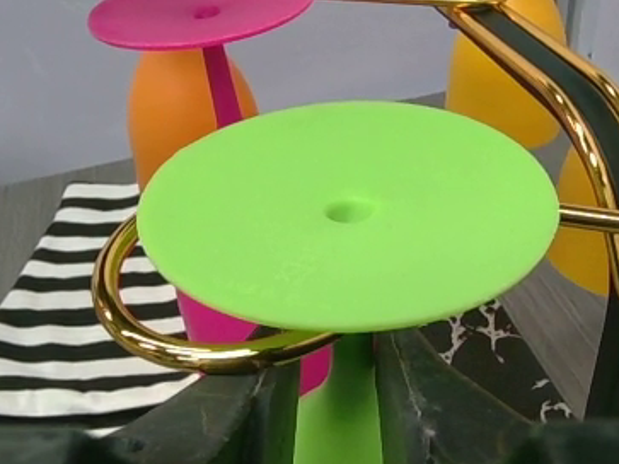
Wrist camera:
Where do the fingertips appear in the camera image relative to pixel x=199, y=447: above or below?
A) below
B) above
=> B
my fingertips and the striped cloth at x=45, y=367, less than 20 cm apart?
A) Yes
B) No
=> B
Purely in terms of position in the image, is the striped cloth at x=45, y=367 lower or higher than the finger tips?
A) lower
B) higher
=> A
